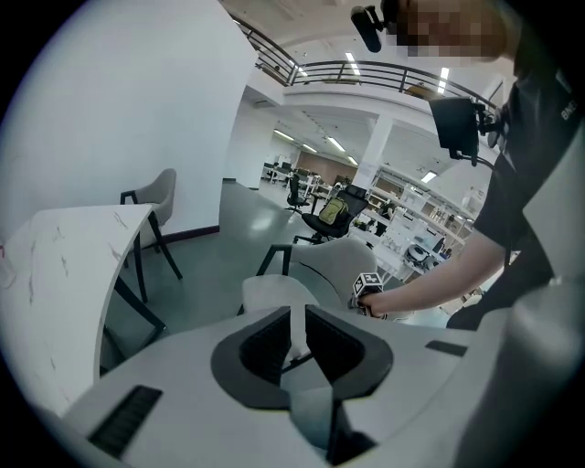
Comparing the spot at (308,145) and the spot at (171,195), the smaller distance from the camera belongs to the spot at (171,195).
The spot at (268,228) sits 2.18m from the camera.
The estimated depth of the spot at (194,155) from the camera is 0.97m.
